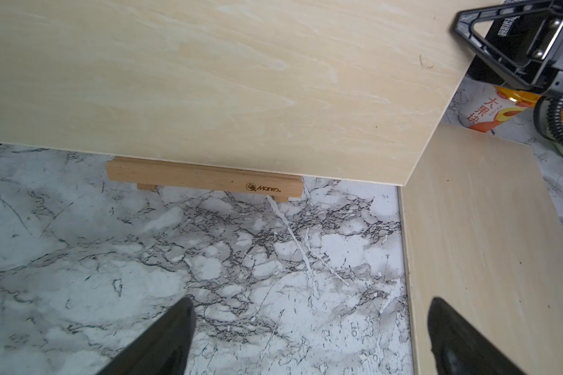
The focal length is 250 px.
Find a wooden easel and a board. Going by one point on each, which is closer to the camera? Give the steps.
Wooden easel: at (147, 173), depth ≈ 24.8 cm
Board: at (487, 249), depth ≈ 36.1 cm
Compare the depths: 24.8 < 36.1
Answer: wooden easel
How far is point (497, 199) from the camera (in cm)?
41.0
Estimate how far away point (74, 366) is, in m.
0.208
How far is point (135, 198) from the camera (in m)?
0.278
